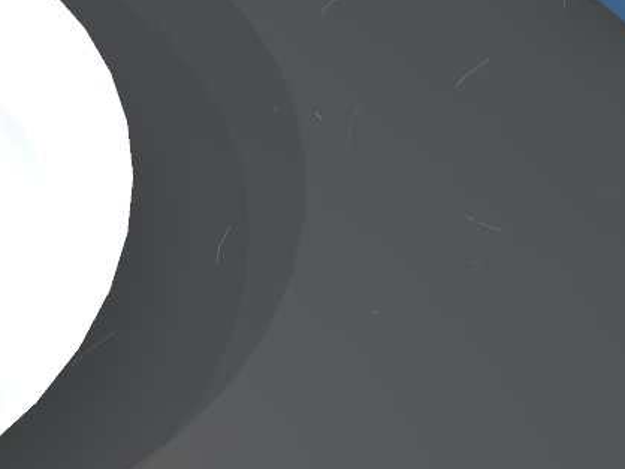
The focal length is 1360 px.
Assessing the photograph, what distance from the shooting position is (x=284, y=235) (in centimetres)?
48.0

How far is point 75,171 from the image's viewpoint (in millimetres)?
462

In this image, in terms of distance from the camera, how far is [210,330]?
45.8 cm

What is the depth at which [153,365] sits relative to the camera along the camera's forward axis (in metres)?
0.450
